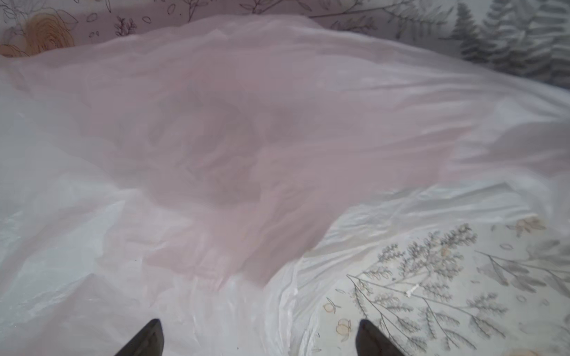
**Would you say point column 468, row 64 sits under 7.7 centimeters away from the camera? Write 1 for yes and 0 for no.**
0

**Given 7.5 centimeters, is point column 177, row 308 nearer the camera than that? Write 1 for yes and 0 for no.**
0

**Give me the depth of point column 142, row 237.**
16.6 centimeters

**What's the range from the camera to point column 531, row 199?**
15.1 centimeters

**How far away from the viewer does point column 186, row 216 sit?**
16.4 centimeters

